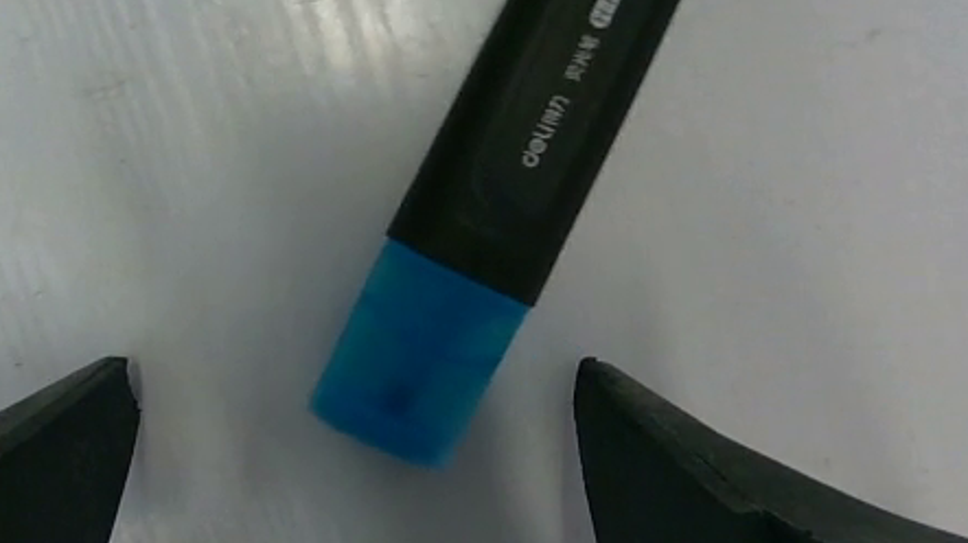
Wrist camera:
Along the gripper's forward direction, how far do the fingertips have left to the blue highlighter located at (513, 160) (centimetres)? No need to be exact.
Close to 2 centimetres.
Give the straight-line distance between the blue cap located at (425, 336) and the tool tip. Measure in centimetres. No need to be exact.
Estimated at 2 centimetres.
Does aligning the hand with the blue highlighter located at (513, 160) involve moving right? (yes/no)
yes
